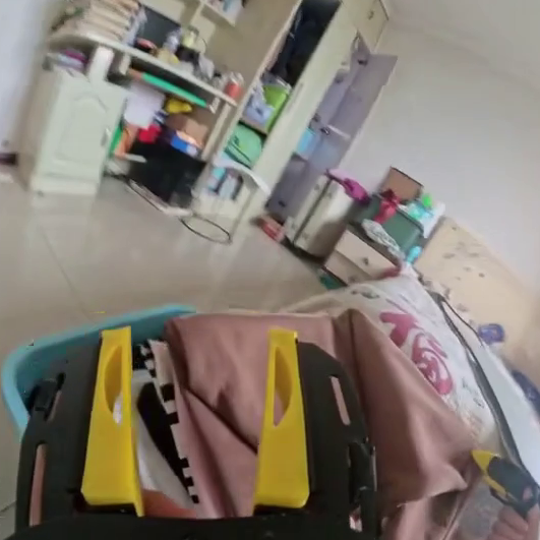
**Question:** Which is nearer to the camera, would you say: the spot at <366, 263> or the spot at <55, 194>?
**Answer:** spot at <55, 194>

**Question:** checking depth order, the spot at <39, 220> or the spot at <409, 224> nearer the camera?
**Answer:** spot at <39, 220>

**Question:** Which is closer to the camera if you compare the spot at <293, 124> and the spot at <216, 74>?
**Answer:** spot at <216, 74>

